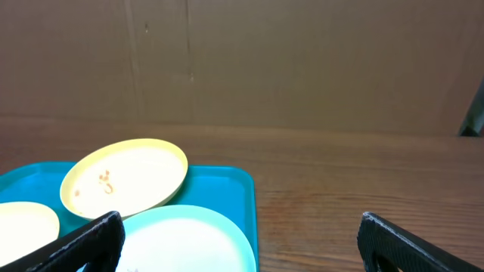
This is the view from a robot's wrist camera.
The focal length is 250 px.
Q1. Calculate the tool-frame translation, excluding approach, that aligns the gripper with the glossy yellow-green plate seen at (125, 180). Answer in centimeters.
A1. left: 19.2, then down: 16.5

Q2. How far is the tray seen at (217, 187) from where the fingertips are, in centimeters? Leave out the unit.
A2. 31.1

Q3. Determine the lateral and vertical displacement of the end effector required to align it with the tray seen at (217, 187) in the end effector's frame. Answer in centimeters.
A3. left: 3.8, then down: 17.2

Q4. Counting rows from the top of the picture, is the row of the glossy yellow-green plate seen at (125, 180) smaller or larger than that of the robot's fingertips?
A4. smaller

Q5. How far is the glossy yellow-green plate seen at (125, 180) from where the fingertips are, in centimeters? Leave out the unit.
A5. 36.5

